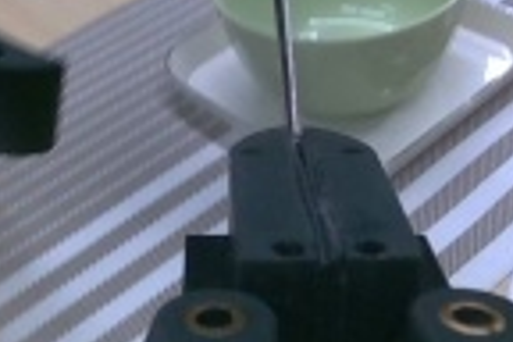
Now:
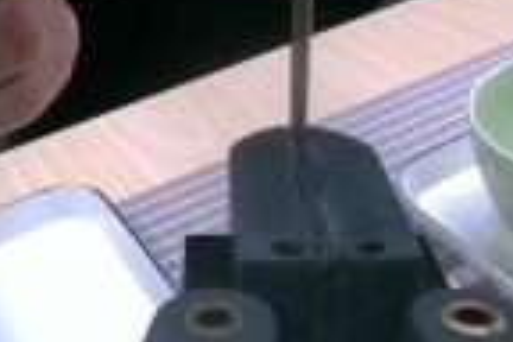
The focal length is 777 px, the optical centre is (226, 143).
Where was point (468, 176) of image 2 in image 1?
[236, 49]
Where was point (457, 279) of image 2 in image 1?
[221, 144]
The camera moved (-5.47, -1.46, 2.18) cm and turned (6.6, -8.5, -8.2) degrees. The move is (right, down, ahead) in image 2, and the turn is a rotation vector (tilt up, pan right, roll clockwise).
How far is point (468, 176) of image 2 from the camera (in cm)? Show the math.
In image 1: (236, 49)
Lens distortion: small
Without the rotation = (236, 49) rotated by (-6.6, 8.5, 8.2) degrees = (359, 149)
Shift in x = 359 - 468 = -109 px
Pixels from centre = 359 - 226 = 133 px
Depth = (focal length × move right - pixels from centre × move ahead) / shift = (777 × (-5.47) - 133 × 2.18) / (-109) = (-4250.19 - 289.94) / (-109) = -4540.13 / (-109) = 41.7 cm
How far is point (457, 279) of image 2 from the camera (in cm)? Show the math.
In image 1: (221, 144)
Lens distortion: small
Without the rotation = (221, 144) rotated by (-6.6, 8.5, 8.2) degrees = (331, 242)
Shift in x = 331 - 457 = -126 px
Pixels from centre = 331 - 226 = 105 px
Depth = (focal length × move right - pixels from centre × move ahead) / shift = (777 × (-5.47) - 105 × 2.18) / (-126) = (-4250.19 - 228.9) / (-126) = -4479.09 / (-126) = 35.5 cm
